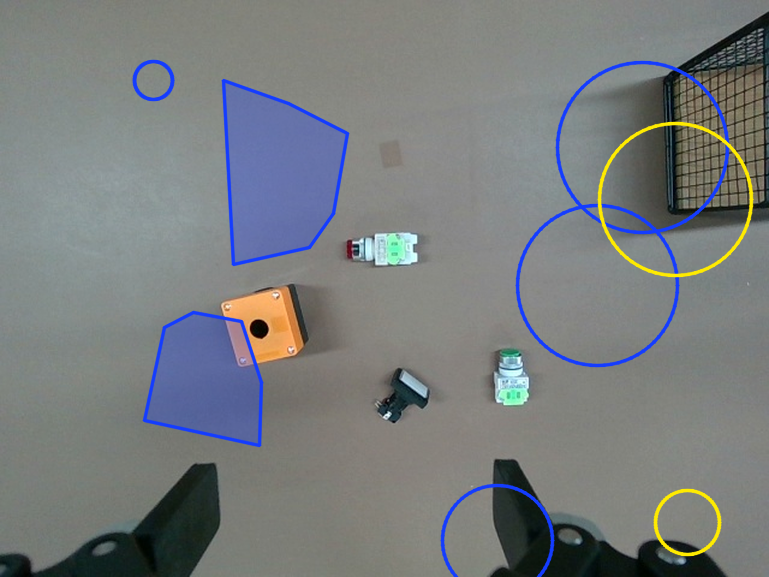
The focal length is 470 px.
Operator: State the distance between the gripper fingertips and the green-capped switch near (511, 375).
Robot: About 0.422 meters straight-line.
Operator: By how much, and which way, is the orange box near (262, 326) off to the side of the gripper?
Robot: Approximately 0.133 meters left.
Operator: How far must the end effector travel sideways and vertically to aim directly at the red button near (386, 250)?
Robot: 0.007 meters right and 0.079 meters up.
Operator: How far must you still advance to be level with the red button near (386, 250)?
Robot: About 0.382 meters.
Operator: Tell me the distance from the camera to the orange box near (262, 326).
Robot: I'd say 0.530 meters.
